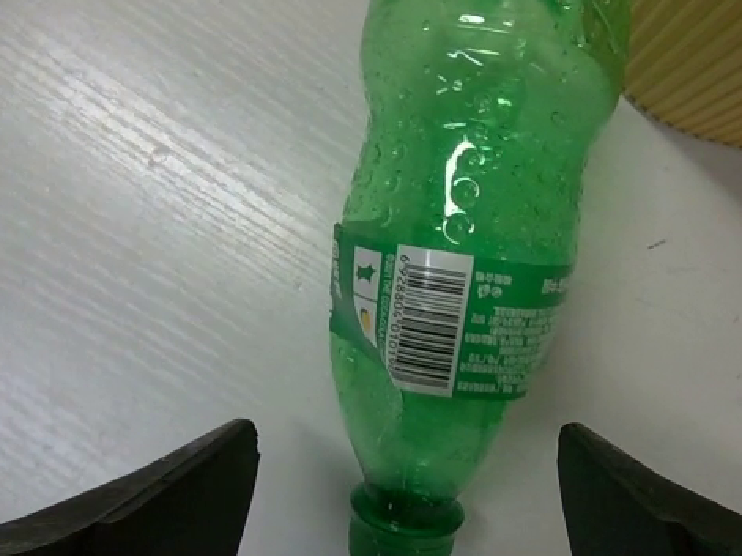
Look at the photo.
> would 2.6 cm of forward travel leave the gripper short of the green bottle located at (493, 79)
Yes
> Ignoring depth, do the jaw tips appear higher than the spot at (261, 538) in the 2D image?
Yes.
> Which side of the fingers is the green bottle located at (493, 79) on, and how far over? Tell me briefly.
Close to 1.9 cm to the right.
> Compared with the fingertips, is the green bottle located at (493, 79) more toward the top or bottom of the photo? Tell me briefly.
The green bottle located at (493, 79) is closer to the top edge than the fingertips.
